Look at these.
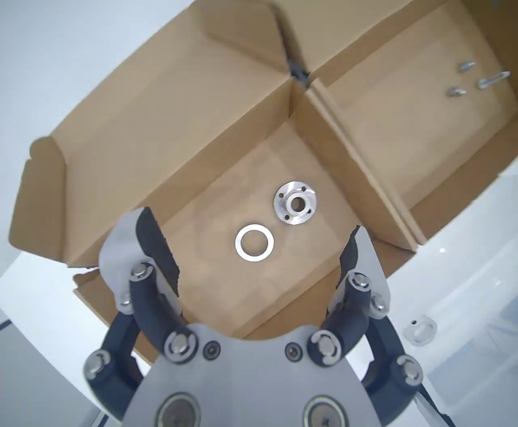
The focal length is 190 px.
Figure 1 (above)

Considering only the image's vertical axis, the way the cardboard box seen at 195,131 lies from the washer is up.
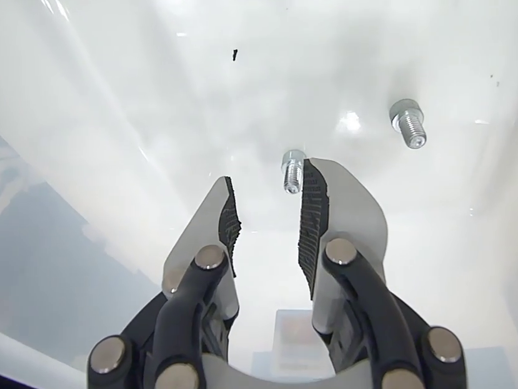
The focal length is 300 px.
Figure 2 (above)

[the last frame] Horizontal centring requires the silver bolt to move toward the left.
